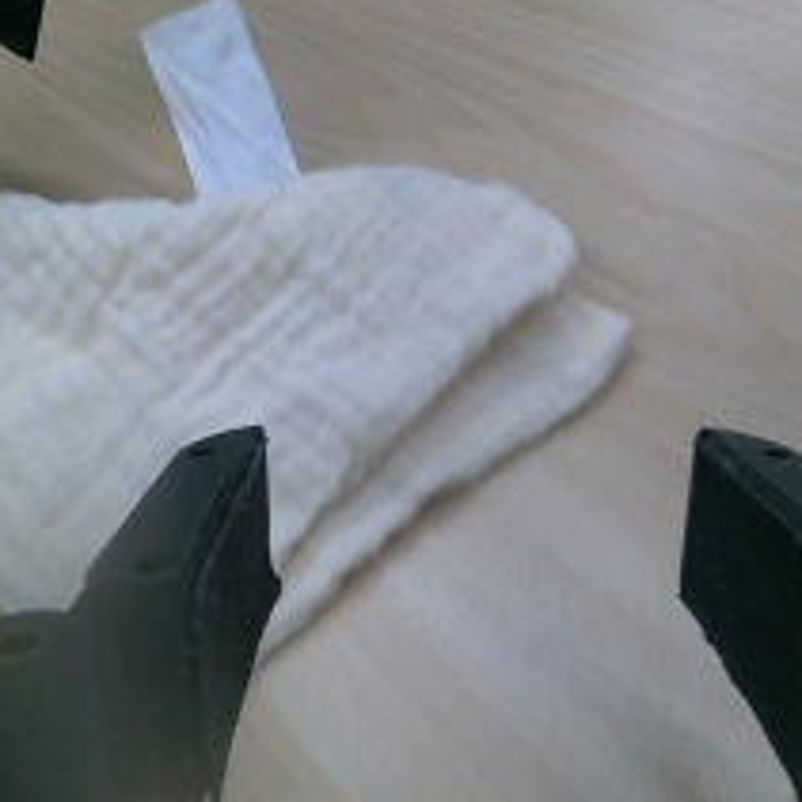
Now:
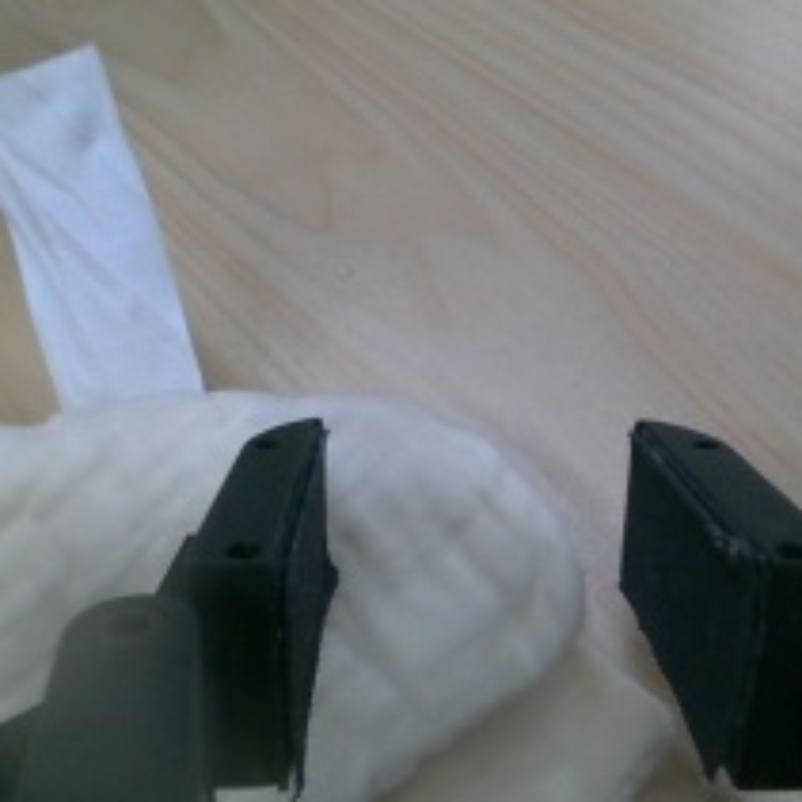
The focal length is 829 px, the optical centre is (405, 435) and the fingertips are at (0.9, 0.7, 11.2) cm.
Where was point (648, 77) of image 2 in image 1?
[581, 35]
